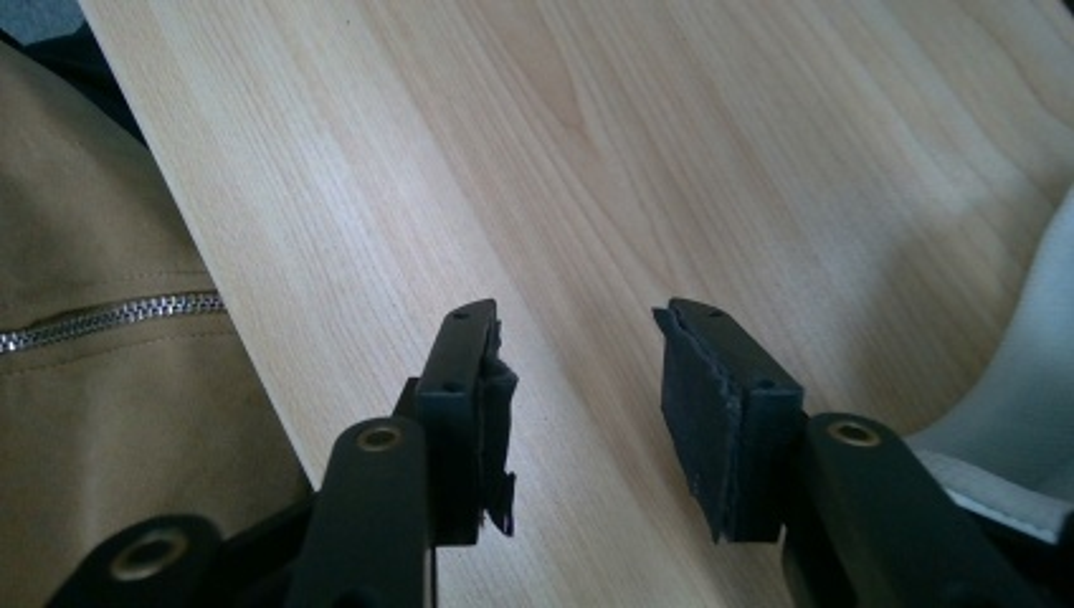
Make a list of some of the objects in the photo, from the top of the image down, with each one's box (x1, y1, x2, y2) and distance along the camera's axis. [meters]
brown jacket with zipper: [0, 46, 304, 605], 0.167 m
white fabric: [909, 190, 1074, 537], 0.133 m

